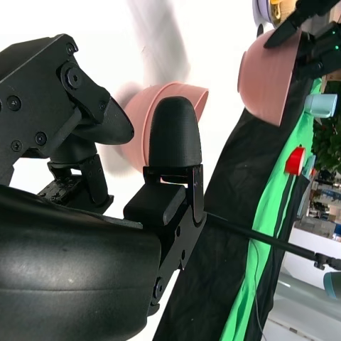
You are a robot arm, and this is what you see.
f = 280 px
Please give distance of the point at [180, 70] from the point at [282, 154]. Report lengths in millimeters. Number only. 567
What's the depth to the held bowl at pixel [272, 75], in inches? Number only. 12.3
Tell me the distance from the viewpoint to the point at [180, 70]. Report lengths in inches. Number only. 16.9
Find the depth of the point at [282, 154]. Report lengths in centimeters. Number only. 87.6
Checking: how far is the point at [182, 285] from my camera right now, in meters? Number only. 0.832
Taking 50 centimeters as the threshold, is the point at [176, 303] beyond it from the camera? yep
